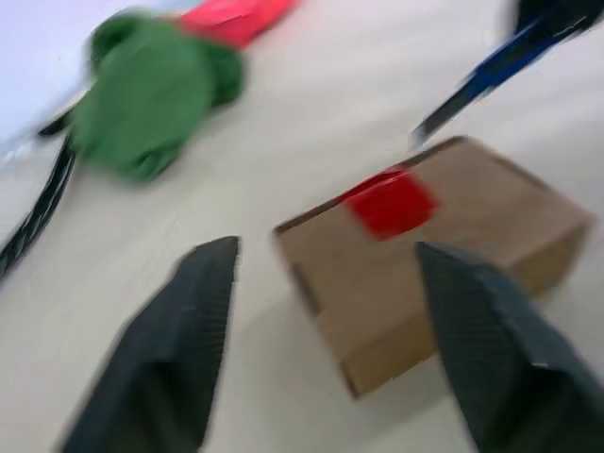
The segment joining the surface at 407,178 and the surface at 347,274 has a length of 6.4 cm.
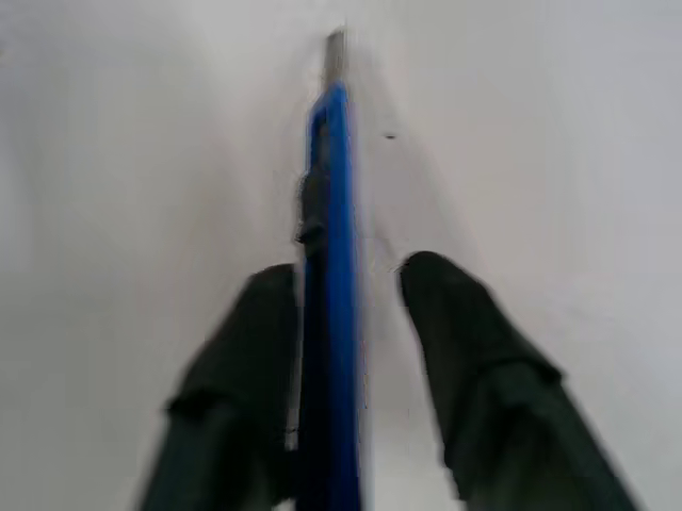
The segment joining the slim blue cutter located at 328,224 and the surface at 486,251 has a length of 5.4 cm.
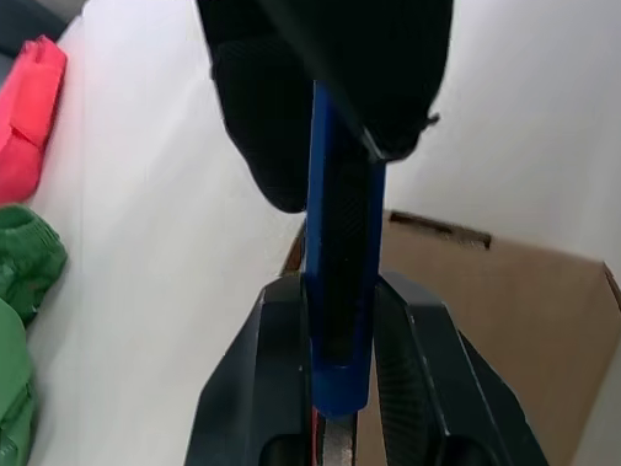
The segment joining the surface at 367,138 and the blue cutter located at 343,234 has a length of 2.0 cm.
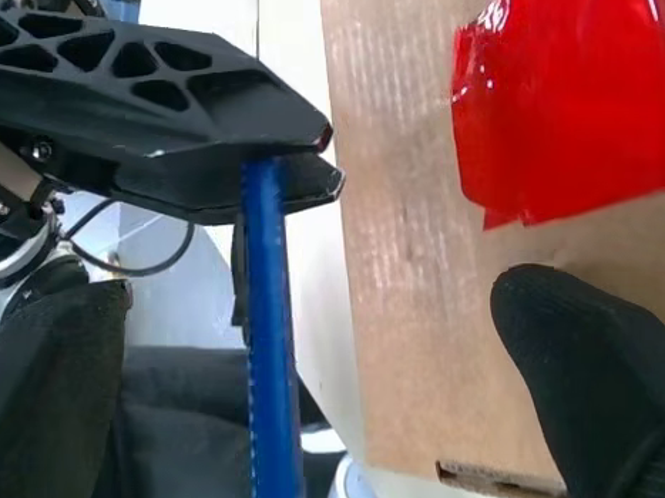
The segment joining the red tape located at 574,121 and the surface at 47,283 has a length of 28.5 cm.
